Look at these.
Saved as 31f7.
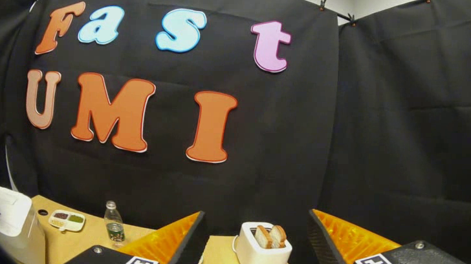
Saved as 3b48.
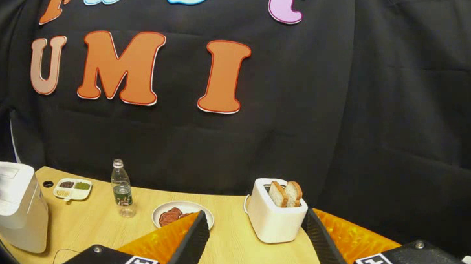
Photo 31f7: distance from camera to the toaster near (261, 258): 0.470 metres
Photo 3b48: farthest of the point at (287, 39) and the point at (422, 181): The point at (287, 39)
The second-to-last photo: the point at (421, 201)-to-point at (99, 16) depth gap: 0.194 metres
